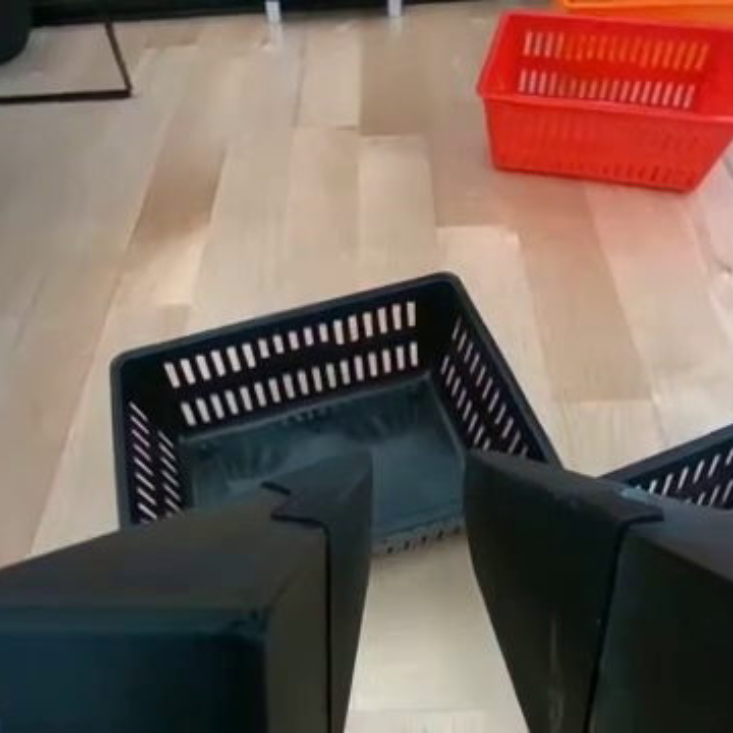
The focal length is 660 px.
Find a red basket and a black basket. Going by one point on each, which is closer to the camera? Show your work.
Red basket: at (577, 62), depth: about 44.7 cm
Black basket: at (359, 373), depth: about 31.5 cm
Depths: 31.5 < 44.7
Answer: black basket
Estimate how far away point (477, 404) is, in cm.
28.6
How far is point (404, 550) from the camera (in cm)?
27.0
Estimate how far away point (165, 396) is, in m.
0.288
